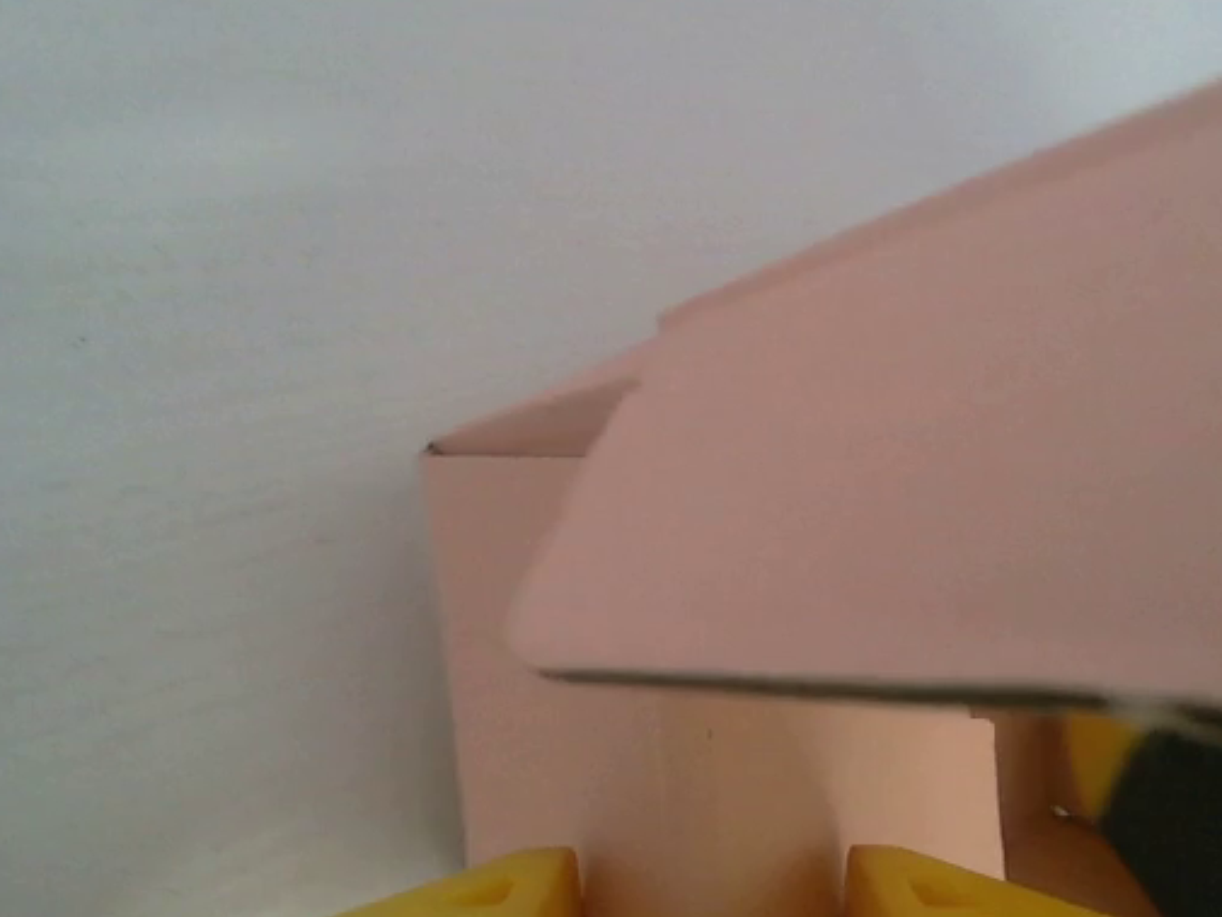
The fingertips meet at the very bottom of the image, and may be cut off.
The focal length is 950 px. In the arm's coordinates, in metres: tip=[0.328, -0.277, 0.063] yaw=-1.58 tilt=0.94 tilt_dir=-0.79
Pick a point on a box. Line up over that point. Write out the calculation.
Box: at (710, 787)
Where the gripper would land: (697, 896)
Offset right in the image ≈ -0.004 m
Offset up in the image ≈ 0.011 m
Image right, in the arm's axes = (cos(yaw), sin(yaw)) = (cos(-1.58), sin(-1.58)) = (-0.009, -1.000)
Image up, in the arm's axes = (-sin(yaw), cos(yaw)) = (1.000, -0.009)
Move = offset right × image right + offset up × image up = -0.004 × (-0.009, -1.000) + 0.011 × (1.000, -0.009) = (0.011, 0.004) m
Goal = tip + move = (0.328, -0.277) + (0.011, 0.004) = (0.339, -0.273) m
Length of the move = √(0.011² + 0.004²) = 0.012 m
Lined up before moving (within 0.02 m)? 0.012 < 0.02, so yes
